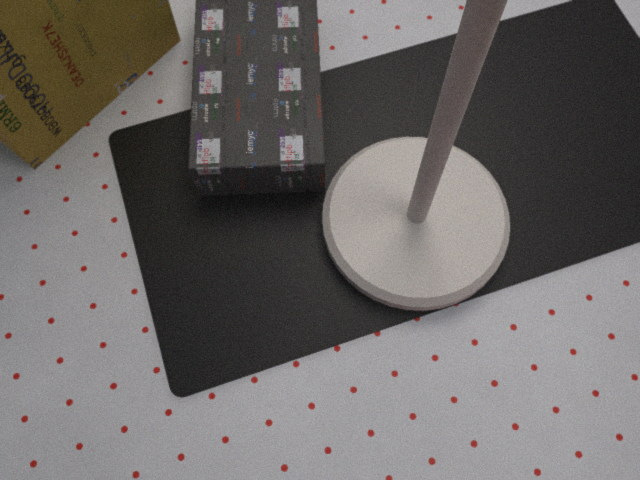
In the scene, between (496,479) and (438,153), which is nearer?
(438,153)

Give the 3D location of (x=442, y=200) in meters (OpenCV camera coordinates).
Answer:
(0.086, -0.028, 0.448)

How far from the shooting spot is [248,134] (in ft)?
1.45

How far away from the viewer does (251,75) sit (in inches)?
18.19

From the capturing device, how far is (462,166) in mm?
459

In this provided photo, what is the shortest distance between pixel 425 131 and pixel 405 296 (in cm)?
14.2

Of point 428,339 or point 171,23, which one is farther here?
point 171,23

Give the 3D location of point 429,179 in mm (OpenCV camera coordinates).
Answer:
(65, -36, 379)

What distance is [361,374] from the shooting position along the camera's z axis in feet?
1.38

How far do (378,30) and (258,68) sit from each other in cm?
12.6

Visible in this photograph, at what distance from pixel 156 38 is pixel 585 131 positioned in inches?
13.48

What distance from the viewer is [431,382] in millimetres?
419

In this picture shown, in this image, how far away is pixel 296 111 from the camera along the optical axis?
1.476 ft

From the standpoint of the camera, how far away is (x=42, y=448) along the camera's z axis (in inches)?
15.93

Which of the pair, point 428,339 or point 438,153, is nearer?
point 438,153

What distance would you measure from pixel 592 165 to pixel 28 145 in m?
0.42

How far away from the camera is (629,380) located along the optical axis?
0.42 m
